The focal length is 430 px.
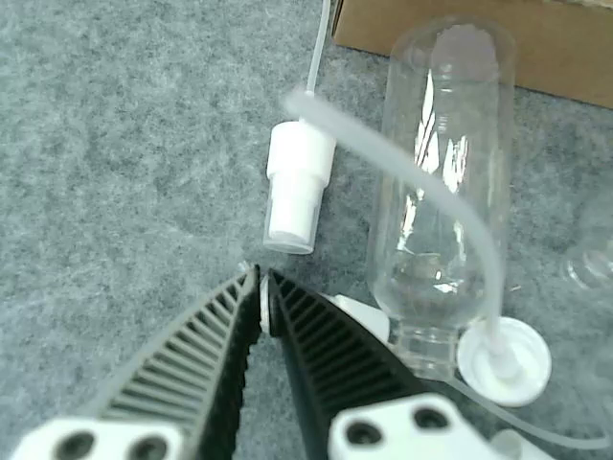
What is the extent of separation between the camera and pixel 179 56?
7.20 inches

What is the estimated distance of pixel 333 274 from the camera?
16.1 cm

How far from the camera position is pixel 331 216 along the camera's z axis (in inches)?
6.61

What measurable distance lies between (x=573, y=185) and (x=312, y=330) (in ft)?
0.456

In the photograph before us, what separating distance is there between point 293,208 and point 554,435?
0.120 meters

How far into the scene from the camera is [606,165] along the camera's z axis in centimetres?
18.4

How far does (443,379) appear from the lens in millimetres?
148

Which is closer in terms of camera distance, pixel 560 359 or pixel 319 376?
pixel 319 376

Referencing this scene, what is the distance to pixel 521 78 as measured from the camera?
0.603 ft

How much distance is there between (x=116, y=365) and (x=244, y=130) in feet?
0.325

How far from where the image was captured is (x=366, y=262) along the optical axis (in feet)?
0.538

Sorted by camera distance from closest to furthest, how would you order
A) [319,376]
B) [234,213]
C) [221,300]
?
[319,376] → [221,300] → [234,213]

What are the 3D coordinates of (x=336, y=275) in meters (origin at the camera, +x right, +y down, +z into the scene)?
(0.012, 0.016, 0.161)

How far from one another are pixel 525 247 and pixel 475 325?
0.044 meters

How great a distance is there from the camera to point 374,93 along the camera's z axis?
0.609 feet

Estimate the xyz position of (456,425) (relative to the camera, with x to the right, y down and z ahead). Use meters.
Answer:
(0.026, 0.033, 0.073)

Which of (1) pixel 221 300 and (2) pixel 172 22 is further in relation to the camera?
(2) pixel 172 22

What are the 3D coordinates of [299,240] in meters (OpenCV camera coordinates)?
(-0.002, 0.003, 0.147)

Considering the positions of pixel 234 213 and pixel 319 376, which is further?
pixel 234 213

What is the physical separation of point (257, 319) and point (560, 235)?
12.7 cm

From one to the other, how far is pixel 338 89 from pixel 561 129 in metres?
0.098

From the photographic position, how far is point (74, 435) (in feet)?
0.234

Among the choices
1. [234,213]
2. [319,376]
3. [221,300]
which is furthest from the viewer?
[234,213]
